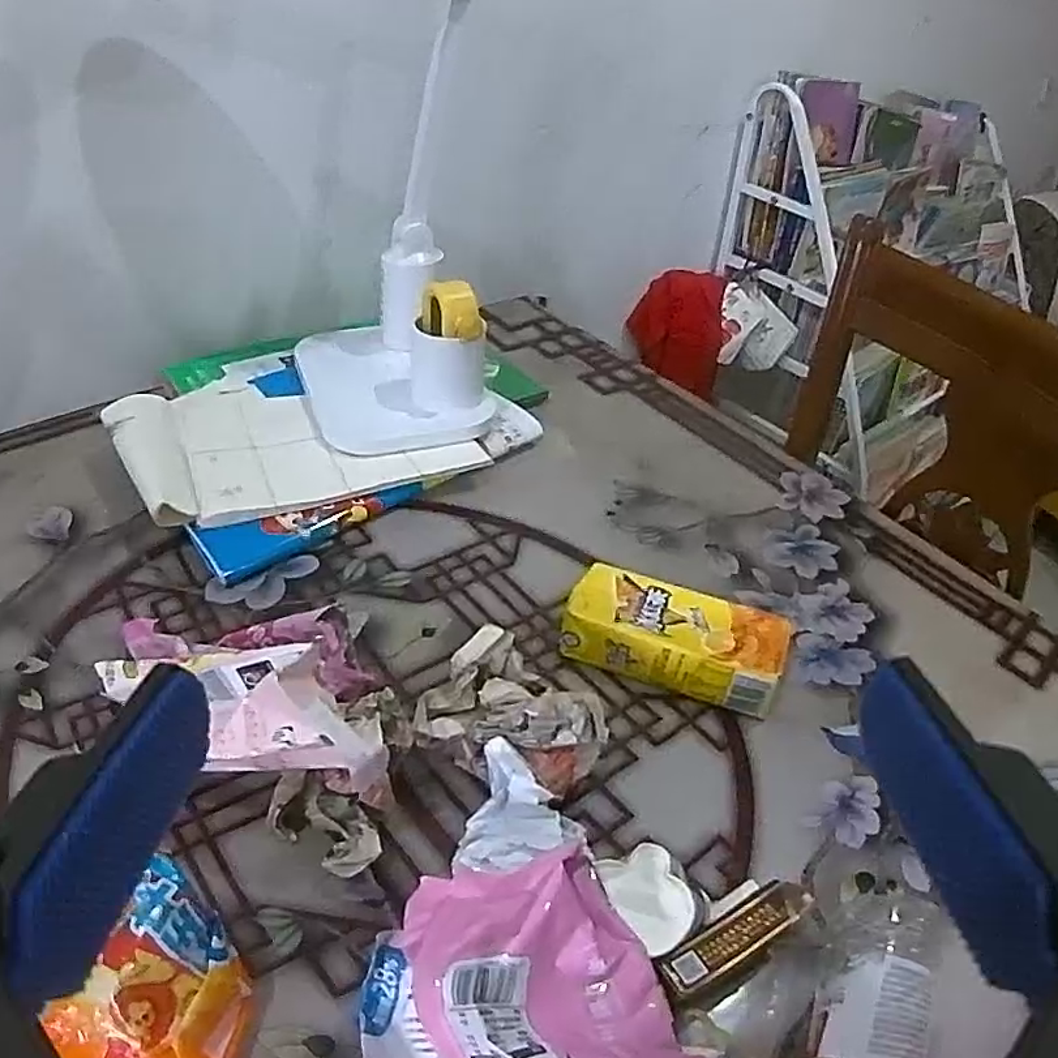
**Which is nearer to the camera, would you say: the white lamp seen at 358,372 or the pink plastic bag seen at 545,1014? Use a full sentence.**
When the white lamp seen at 358,372 and the pink plastic bag seen at 545,1014 are compared by distance to the camera, the closer is the pink plastic bag.

